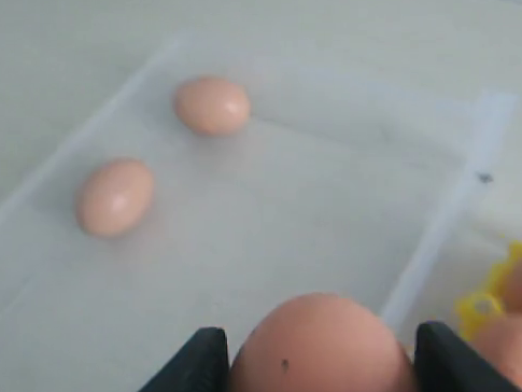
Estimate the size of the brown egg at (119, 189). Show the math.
Physical size ≈ 5.4 cm
Edge pixels: (91, 232), (139, 161)
Apparent size = √((139 - 91)² + (232 - 161)²) = 86 px
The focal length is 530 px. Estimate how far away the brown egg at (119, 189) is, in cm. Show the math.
Depth = focal length · physical size / apparent size = 530 · 5.4 / 86 = 33.3 cm
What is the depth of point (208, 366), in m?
0.100
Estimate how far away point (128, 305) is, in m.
0.333
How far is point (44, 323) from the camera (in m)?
0.332
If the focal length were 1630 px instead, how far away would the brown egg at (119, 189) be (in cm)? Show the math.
Depth = focal length · physical size / apparent size = 1630 · 5.4 / 86 = 102.3 cm
